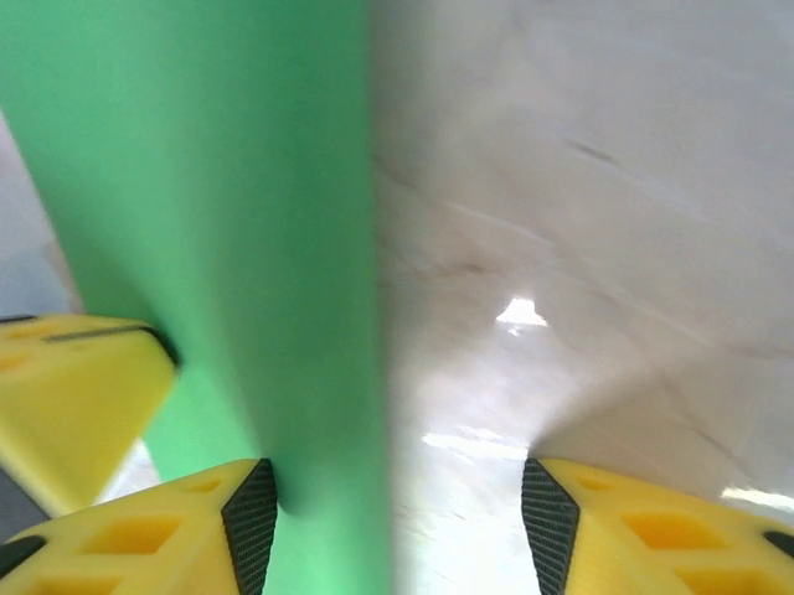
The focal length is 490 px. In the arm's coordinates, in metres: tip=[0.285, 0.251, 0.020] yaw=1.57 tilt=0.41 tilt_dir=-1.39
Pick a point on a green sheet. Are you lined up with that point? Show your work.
Green sheet: pixel (212, 212)
Going straight down, the gripper lands at: (419, 442)
Gap right in the picture ≈ -0.042 m
Gap up in the picture ≈ 0.045 m
Picture right, in the arm's axes = (cos(yaw), sin(yaw)) = (cos(1.57), sin(1.57)) = (0.001, 1.000)
Picture up, in the arm's axes = (-sin(yaw), cos(yaw)) = (-1.000, 0.001)
Move = gap right · picture right + gap up · picture up = -0.042 · (0.001, 1.000) + 0.045 · (-1.000, 0.001) = (-0.045, -0.042) m
New position = tip + move = (0.285, 0.251) + (-0.045, -0.042) = (0.240, 0.209) m
Distance to move = √((-0.045)² + (-0.042)²) = 0.062 m
Lined up (within 0.02 m)? 0.062 ≥ 0.02, so no
